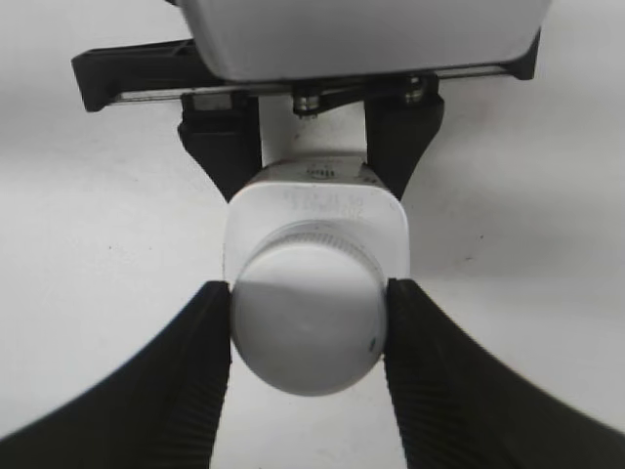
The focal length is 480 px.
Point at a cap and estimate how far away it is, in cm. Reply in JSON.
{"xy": [309, 327], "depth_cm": 11.2}
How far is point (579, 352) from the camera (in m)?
0.253
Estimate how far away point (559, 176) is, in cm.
24.0
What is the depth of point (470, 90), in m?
0.235
